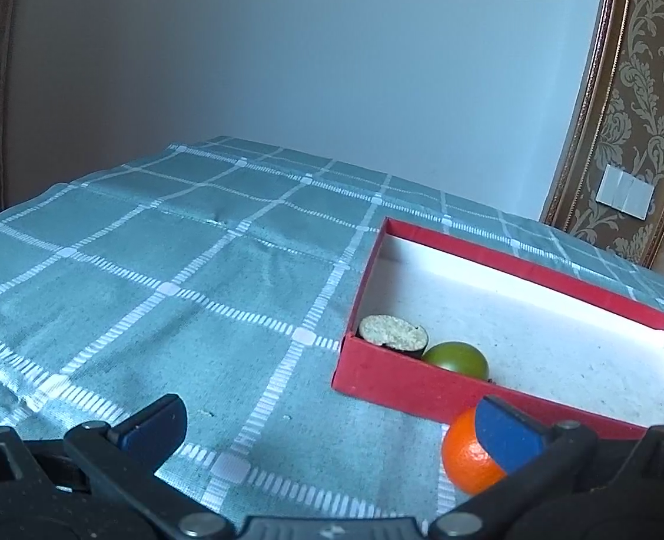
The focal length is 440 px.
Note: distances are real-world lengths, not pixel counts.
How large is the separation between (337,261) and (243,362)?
15.2cm

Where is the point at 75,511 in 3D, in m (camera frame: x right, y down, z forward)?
(-0.042, 0.038, 0.054)

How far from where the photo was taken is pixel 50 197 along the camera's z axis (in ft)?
1.131

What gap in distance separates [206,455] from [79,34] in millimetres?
934

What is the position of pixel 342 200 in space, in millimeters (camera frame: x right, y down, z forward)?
(12, -81, 505)

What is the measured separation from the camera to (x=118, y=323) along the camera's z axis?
216 millimetres

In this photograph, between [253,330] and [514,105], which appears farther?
[514,105]

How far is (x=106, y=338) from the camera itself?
20.3 cm

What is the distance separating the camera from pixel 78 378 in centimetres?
17.2

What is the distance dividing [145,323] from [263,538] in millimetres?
191

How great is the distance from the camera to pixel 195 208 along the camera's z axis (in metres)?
0.380

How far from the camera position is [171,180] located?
0.446 meters

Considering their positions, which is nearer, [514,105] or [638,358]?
[638,358]

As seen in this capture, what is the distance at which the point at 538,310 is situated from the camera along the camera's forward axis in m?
0.341

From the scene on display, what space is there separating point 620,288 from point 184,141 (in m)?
0.823

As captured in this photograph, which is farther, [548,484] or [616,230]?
[616,230]

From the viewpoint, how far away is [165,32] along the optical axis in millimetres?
744

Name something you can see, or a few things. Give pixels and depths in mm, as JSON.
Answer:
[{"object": "loose orange", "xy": [468, 458], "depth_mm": 158}, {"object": "white floor", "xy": [538, 324], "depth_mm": 322}]
